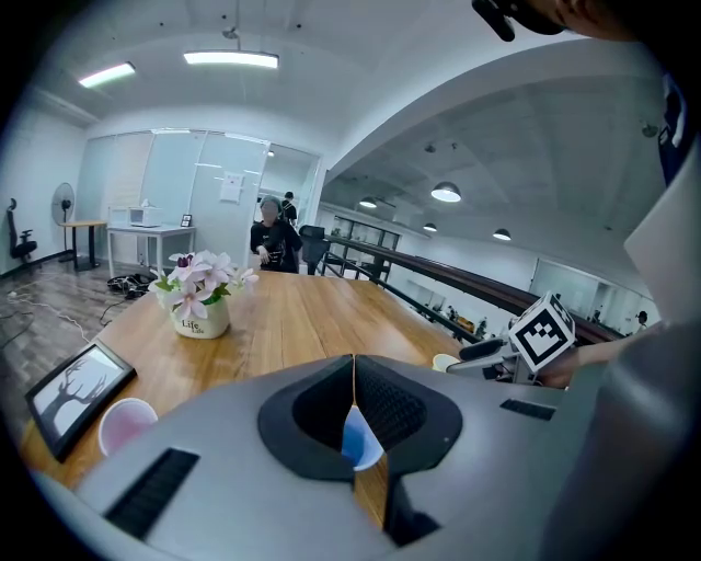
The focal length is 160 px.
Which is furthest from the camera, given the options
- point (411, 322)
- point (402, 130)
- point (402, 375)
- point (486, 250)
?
point (486, 250)

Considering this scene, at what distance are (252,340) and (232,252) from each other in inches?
114.89

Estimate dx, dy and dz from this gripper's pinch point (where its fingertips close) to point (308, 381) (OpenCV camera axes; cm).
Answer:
(-2.8, -0.3, -4.1)

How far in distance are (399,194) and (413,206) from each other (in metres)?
0.727

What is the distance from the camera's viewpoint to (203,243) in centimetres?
224.0

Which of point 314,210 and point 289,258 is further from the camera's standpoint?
point 314,210

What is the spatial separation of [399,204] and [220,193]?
4.917m

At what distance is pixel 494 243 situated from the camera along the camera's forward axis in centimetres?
383.8

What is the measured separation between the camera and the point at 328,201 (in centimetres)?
519.0

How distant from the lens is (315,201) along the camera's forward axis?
285.5 centimetres

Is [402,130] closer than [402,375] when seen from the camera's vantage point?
No

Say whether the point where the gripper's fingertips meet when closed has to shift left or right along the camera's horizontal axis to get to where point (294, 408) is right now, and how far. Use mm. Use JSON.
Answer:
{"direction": "left", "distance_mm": 30}

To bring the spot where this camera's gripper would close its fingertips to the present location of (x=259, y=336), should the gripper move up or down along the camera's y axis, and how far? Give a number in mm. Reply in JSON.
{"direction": "down", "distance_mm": 88}

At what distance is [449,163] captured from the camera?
2741 mm

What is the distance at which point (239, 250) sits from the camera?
8.404ft

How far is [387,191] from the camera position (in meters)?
4.820

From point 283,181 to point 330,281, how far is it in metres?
3.132

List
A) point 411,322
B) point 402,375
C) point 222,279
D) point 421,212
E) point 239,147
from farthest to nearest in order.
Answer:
1. point 421,212
2. point 239,147
3. point 411,322
4. point 222,279
5. point 402,375

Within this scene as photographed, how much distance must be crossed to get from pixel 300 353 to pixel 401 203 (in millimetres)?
5726

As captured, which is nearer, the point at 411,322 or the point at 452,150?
the point at 411,322

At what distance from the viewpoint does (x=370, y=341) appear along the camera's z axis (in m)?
0.437

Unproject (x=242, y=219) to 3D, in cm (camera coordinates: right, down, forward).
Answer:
(-184.8, -97.4, 245.2)

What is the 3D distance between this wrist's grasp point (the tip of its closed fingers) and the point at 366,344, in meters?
0.337

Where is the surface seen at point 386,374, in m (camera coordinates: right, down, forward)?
(0.019, 0.052, 0.079)

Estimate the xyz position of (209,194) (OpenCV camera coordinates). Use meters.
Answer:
(-2.336, -1.363, 2.075)

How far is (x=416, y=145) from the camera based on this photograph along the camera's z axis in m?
2.570

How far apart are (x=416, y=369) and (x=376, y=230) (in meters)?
5.834
